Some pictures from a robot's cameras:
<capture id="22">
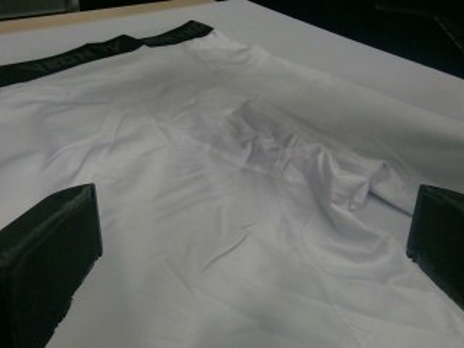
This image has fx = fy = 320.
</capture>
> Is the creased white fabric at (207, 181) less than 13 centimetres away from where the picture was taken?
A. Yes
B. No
B.
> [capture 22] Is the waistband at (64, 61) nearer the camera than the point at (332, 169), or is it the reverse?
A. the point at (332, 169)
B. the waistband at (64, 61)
A.
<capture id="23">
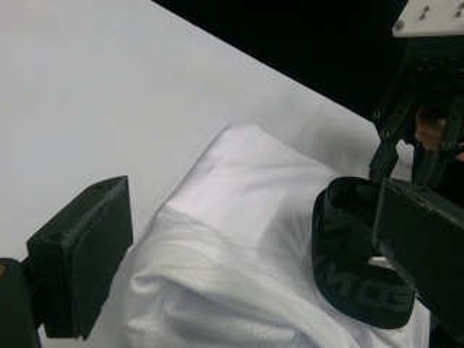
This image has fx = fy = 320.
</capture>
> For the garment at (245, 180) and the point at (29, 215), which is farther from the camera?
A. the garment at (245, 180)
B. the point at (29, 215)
A.
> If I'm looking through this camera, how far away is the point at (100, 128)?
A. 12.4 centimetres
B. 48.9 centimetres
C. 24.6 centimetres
C.
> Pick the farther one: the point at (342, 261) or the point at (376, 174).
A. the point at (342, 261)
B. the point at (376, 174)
B.
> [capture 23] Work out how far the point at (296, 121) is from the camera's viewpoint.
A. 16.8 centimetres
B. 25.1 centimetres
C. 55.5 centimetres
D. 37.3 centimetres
D.
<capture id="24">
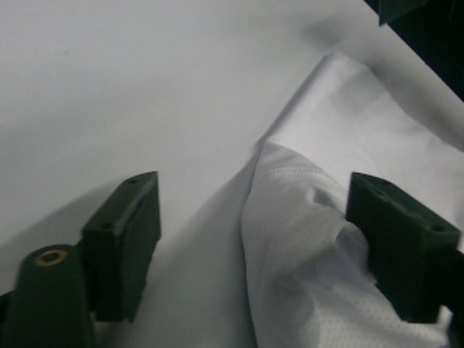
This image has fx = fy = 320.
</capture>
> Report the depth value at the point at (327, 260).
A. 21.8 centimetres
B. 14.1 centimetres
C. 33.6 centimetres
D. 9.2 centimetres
D.
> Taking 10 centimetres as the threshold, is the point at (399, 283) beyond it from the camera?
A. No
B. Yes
A.
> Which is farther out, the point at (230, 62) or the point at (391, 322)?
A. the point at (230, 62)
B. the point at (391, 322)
A.
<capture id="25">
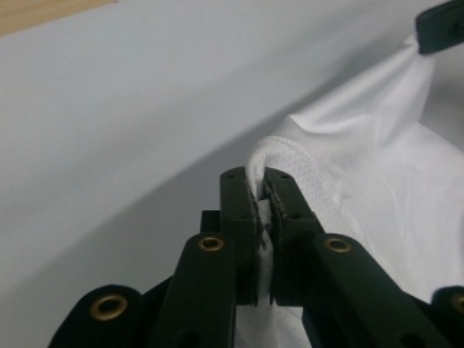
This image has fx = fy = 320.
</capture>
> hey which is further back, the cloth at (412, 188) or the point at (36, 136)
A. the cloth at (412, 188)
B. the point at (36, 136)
A.
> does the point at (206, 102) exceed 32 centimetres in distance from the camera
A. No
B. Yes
A.
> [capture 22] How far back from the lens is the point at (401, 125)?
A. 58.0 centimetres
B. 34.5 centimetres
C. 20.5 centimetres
B.
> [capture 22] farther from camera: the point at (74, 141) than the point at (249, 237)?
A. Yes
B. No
A.
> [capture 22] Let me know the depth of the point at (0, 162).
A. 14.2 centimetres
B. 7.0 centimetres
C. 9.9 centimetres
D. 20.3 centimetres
D.
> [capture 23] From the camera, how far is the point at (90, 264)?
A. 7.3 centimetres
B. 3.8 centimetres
A.
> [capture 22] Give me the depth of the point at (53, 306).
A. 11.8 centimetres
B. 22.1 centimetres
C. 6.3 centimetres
C.
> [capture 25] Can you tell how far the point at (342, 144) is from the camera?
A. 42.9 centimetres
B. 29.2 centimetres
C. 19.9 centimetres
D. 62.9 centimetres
C.
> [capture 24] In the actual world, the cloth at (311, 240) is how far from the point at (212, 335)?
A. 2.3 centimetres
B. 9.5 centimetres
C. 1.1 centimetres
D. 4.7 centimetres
D.
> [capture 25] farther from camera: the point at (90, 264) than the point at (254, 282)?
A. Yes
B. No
A.
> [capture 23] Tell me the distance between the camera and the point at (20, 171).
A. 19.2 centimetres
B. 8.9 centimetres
A.
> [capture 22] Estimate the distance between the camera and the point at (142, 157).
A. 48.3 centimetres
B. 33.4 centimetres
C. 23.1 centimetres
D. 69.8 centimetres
C.
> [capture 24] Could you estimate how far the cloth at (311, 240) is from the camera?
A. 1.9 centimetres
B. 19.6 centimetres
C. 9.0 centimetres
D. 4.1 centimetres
C.
